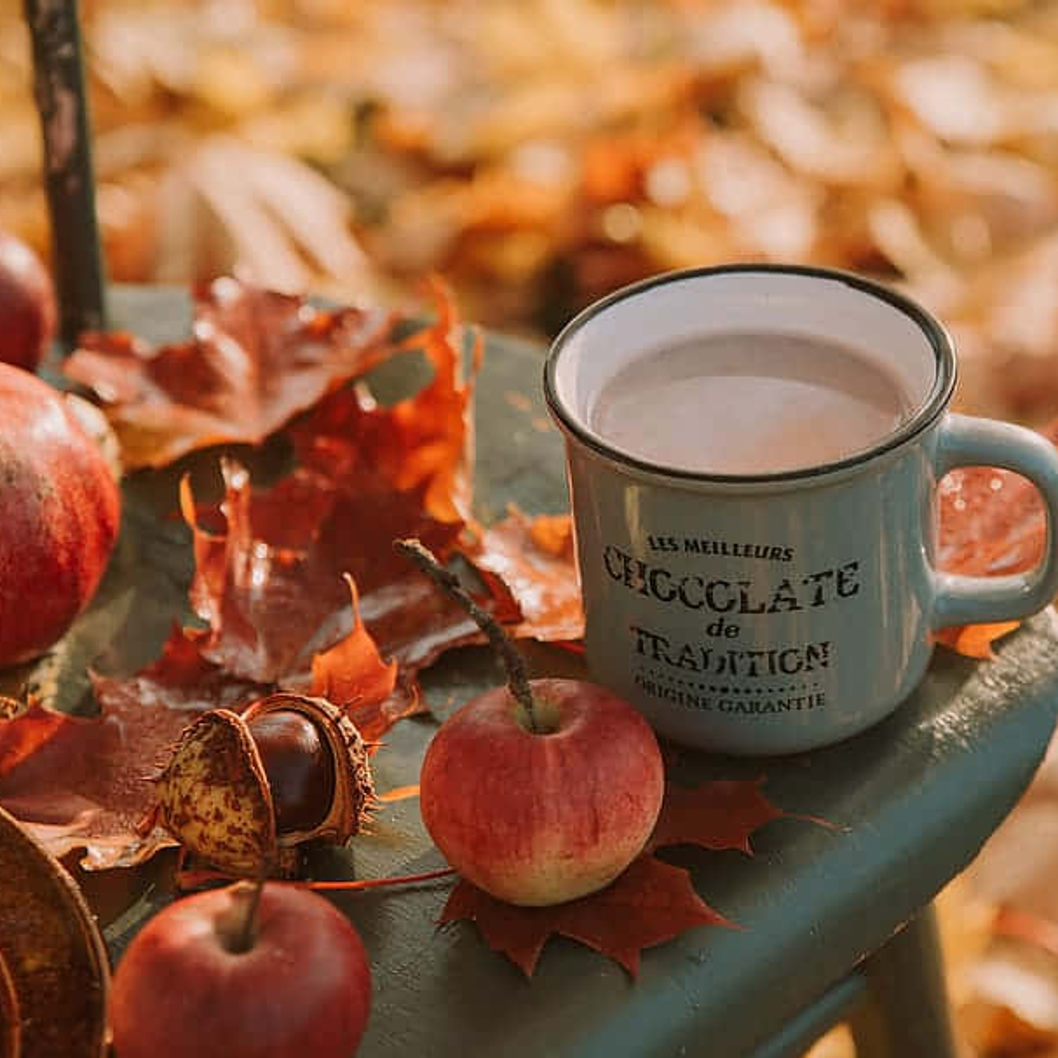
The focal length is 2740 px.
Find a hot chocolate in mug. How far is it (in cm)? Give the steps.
Position in the image: (776, 501)
Edge pixels: (677, 276), (870, 720)
Size in pixels = sqrt((870 - 677)^2 + (720 - 276)^2) = 484 px
Physical size ≈ 10.4 cm
Depth = focal length * physical size / size in pixels = 2740 * 10.4 / 484 = 58.9 cm
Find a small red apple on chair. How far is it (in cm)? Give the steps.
Position in the image: (537, 778)
Edge pixels: (419, 544), (593, 889)
Size in pixels = sqrt((593 - 419)^2 + (889 - 544)^2) = 386 px
Physical size ≈ 7.7 cm
Depth = focal length * physical size / size in pixels = 2740 * 7.7 / 386 = 54.7 cm
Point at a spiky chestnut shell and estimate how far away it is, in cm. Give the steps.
Position in the image: (243, 788)
Edge pixels: (155, 813), (368, 762)
Size in pixels = sqrt((368 - 155)^2 + (813 - 762)^2) = 219 px
Physical size ≈ 4.4 cm
Depth = focal length * physical size / size in pixels = 2740 * 4.4 / 219 = 55.1 cm
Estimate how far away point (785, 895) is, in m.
0.58
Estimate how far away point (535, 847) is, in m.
0.54
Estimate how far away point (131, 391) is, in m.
0.71
